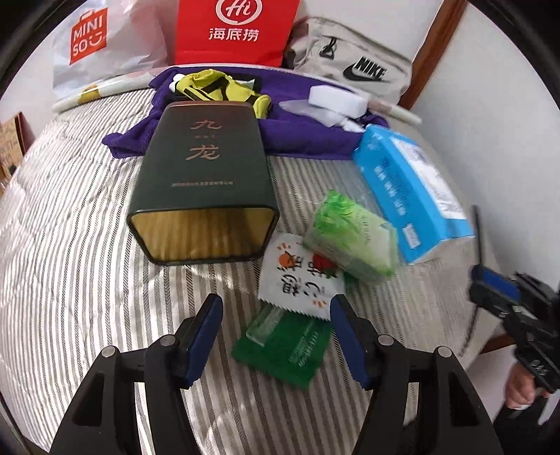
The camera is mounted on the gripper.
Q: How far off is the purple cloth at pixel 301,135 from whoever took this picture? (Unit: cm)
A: Roughly 20.2cm from the viewpoint.
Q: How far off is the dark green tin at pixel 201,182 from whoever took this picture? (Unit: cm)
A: Roughly 9.9cm from the viewpoint.
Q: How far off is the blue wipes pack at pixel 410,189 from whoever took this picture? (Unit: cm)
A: Roughly 17.1cm from the viewpoint.
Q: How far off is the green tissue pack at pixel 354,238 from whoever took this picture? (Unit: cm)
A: Roughly 15.2cm from the viewpoint.
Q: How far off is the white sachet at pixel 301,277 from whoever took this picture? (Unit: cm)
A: Roughly 14.4cm from the viewpoint.
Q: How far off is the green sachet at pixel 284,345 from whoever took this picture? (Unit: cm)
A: Roughly 12.7cm from the viewpoint.
